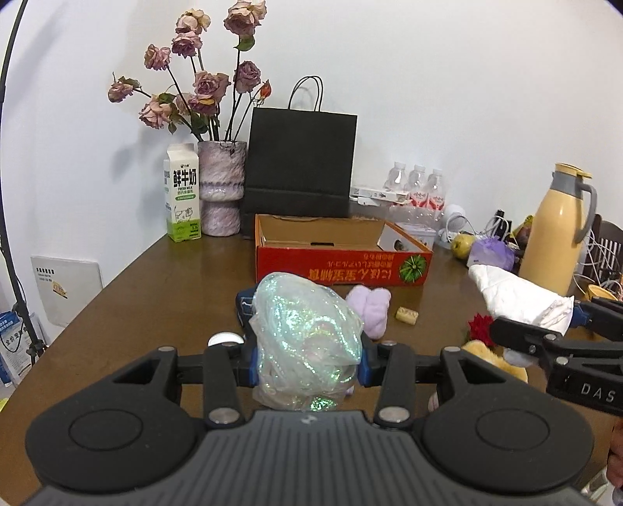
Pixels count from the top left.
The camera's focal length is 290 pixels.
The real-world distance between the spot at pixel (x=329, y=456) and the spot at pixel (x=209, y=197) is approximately 68.3 cm.
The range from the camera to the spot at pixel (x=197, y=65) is 63.1 cm.
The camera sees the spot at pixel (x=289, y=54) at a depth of 64.4 cm.
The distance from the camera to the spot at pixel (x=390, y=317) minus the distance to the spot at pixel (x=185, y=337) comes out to 8.8 cm.
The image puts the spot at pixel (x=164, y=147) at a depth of 71.6 cm.
